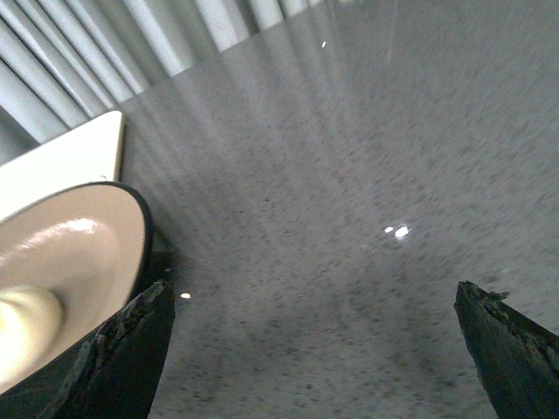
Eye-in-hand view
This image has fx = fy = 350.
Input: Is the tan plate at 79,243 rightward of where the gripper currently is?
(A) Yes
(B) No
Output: B
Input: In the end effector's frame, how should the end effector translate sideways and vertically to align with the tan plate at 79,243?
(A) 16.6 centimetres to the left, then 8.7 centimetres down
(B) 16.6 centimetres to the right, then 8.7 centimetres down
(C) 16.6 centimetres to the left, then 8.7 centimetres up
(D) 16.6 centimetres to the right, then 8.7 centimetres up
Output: A
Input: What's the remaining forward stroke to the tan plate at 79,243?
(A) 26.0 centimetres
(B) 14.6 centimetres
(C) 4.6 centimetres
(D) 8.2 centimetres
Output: B
